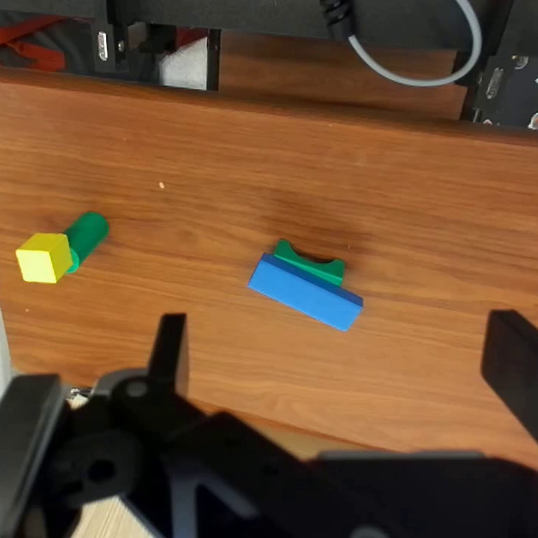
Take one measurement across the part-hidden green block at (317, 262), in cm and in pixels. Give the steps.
Real size ≈ 6.1 cm
Edges: (277, 244), (343, 275)
Apparent size = √((343 - 277)² + (275 - 244)²) = 73 px
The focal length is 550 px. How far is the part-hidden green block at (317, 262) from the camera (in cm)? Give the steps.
Distance from the camera = focal length · real size / apparent size = 550 · 6.1 / 73 = 46.0 cm
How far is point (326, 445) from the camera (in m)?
0.584
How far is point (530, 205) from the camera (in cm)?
40.8
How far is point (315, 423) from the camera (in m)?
0.578
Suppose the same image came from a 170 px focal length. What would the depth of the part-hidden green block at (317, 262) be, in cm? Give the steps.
Distance from the camera = focal length · real size / apparent size = 170 · 6.1 / 73 = 14.2 cm
